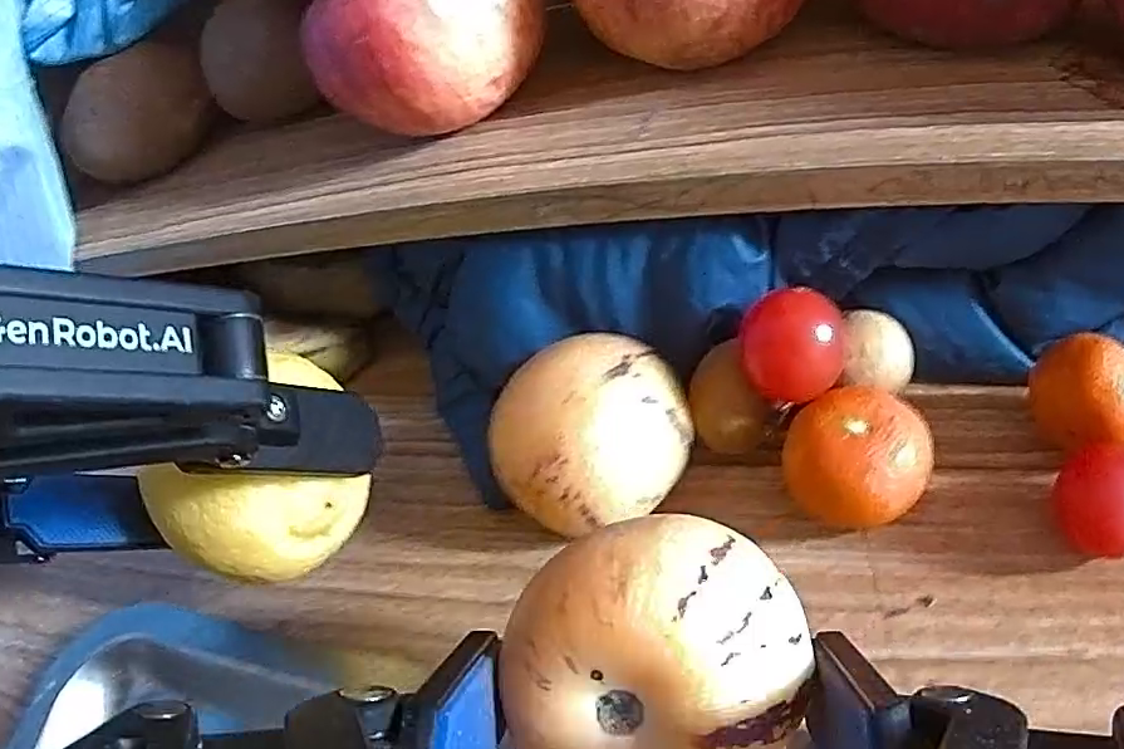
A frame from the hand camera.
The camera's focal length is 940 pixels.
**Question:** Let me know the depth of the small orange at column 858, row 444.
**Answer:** 7.9 in

